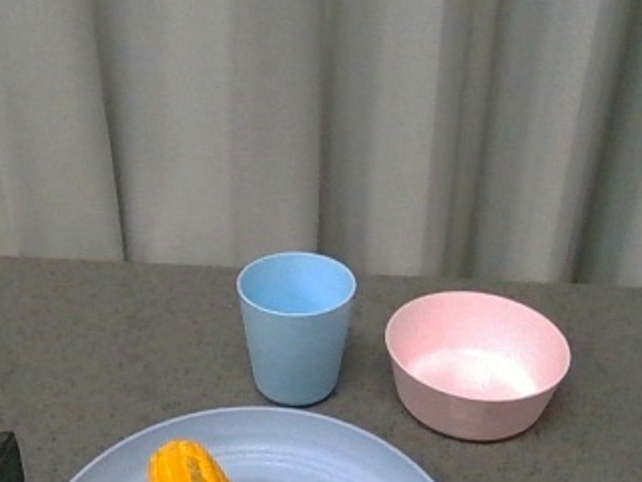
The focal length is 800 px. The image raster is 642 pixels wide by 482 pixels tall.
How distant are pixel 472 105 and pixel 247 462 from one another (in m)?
0.34

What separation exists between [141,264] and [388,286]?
0.21 metres

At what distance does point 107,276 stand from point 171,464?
291 mm

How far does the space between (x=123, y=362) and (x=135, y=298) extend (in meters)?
0.08

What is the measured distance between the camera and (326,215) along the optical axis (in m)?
0.70

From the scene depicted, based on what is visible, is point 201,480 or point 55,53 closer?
point 201,480

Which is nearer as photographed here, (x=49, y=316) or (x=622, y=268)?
(x=49, y=316)

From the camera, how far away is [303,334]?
1.641 feet

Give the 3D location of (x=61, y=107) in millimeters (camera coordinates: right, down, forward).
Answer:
(-205, -105, 622)

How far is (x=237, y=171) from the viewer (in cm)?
64.7

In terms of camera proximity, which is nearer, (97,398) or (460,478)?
(460,478)

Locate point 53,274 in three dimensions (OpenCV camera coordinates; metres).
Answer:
(-0.232, 0.029, 0.678)

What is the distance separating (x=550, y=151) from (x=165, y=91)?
30.9 centimetres

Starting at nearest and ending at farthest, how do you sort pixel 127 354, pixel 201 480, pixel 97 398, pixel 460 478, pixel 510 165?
pixel 201 480
pixel 460 478
pixel 97 398
pixel 127 354
pixel 510 165

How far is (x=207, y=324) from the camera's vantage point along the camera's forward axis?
0.62 m

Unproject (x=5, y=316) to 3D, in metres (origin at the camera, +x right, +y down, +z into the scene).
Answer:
(-0.253, 0.060, 0.622)

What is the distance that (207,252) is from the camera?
0.70 m

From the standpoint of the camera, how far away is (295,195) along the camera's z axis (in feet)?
2.18

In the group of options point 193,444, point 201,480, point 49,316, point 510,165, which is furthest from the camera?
point 510,165

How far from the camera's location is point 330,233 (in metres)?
0.71

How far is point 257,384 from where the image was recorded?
0.55 m

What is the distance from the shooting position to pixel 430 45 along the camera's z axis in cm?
60.4

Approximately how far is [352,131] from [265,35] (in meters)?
0.11
